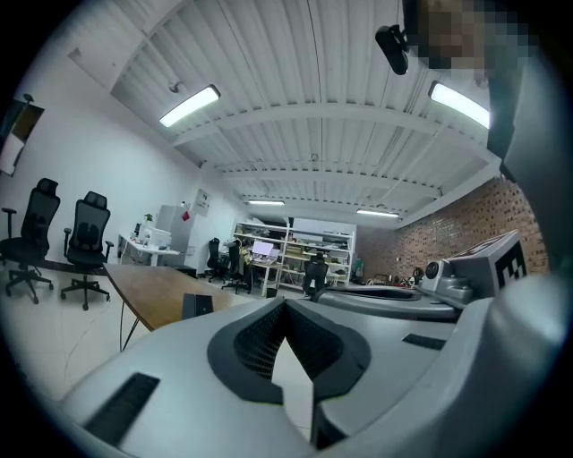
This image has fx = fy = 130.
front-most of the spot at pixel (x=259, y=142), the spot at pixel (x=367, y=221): the spot at pixel (x=259, y=142)
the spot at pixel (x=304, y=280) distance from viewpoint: 2.56m
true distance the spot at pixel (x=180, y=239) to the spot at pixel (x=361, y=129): 3.37m
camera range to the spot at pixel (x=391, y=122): 1.06m
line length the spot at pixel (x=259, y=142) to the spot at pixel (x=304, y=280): 2.72m
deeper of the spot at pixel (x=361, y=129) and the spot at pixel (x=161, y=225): the spot at pixel (x=161, y=225)
